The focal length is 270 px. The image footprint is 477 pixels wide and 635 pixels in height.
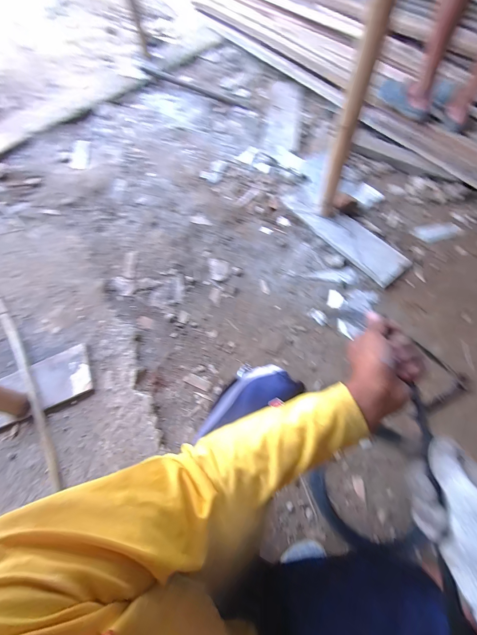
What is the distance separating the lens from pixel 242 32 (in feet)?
5.823

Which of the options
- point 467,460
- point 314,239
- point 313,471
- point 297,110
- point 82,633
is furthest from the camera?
point 297,110

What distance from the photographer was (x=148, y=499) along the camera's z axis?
10.21 inches

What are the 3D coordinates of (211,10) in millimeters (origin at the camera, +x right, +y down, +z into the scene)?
(-183, -2063, 1817)

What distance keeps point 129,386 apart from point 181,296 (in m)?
0.379

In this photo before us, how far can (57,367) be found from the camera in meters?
0.858

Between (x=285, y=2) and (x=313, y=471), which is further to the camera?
(x=285, y=2)

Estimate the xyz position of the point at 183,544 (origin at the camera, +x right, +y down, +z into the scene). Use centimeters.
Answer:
(-5.3, 21.7, 26.3)

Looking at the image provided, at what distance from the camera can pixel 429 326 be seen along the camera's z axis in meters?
0.965

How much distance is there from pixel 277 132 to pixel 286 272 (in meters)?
0.827

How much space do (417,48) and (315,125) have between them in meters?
0.469

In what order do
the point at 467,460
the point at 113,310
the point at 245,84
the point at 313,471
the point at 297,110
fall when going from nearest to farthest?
1. the point at 467,460
2. the point at 313,471
3. the point at 113,310
4. the point at 297,110
5. the point at 245,84

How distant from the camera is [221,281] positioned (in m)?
1.059

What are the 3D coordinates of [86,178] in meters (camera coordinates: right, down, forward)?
(-0.748, -0.683, 1.338)

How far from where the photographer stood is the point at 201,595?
30.5 centimetres

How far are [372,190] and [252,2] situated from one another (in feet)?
5.595

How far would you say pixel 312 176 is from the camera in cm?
124.1

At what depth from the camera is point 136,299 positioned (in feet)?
3.416

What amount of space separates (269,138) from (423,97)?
67.5cm

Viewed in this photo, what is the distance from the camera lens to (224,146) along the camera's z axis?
1361 millimetres

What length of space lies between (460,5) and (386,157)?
484 mm

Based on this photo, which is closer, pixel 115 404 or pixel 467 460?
pixel 467 460

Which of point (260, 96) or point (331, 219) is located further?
point (260, 96)
